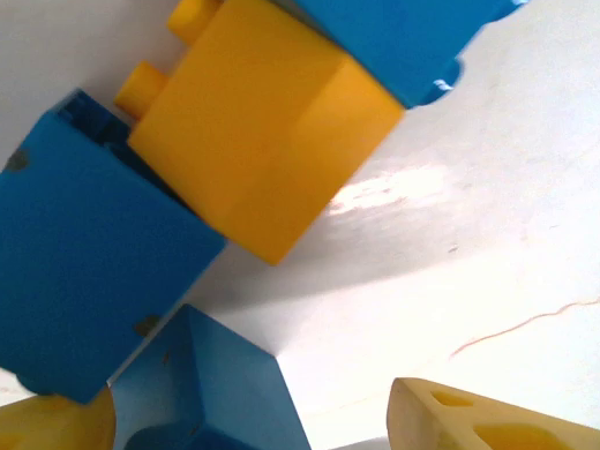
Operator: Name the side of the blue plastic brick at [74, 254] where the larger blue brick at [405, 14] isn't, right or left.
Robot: left
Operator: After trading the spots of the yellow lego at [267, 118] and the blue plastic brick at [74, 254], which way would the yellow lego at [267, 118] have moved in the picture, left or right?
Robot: left
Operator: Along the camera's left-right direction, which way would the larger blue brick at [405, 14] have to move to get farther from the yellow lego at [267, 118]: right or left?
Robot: right
